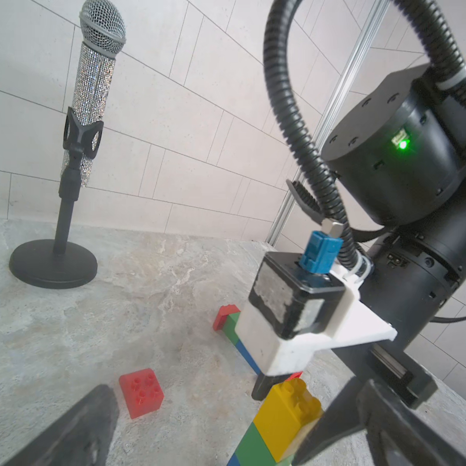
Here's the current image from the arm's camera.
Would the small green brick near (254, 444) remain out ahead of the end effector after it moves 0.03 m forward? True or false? true
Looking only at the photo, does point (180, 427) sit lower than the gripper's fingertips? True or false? true
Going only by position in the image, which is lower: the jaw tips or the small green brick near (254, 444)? the small green brick near (254, 444)
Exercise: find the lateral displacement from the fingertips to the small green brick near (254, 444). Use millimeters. right by 12 mm
